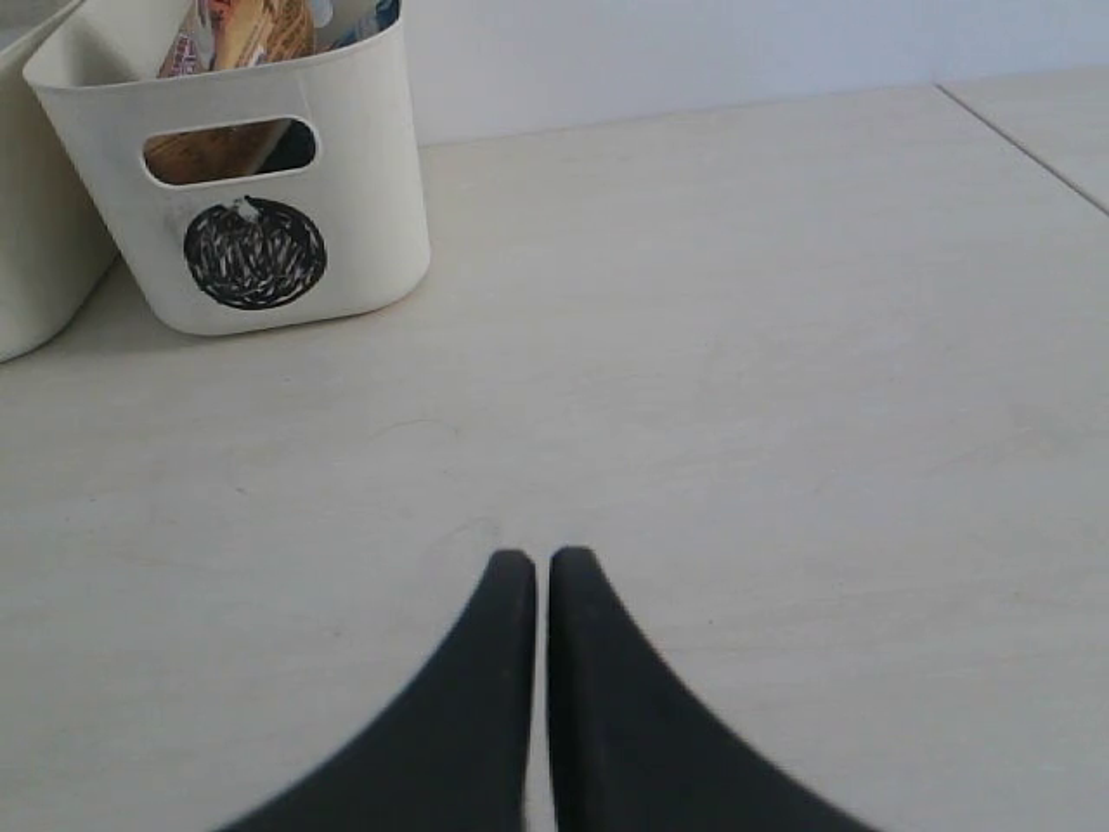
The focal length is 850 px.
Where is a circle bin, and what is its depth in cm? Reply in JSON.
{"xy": [373, 210], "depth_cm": 43.8}
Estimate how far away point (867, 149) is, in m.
0.593
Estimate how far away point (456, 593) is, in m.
0.322
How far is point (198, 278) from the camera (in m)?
0.439
